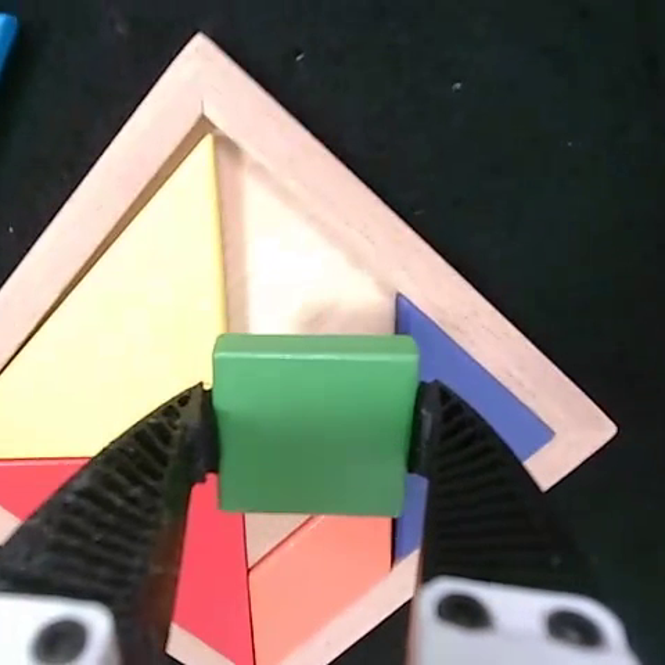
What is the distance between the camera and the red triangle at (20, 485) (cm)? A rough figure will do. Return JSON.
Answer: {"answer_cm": 16}
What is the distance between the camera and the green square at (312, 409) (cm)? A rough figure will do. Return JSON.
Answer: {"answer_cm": 12}
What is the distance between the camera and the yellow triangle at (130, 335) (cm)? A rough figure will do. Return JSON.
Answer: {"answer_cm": 15}
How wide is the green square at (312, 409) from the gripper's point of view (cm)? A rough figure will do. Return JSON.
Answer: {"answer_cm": 4}
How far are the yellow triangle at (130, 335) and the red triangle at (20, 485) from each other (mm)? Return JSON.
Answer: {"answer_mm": 52}
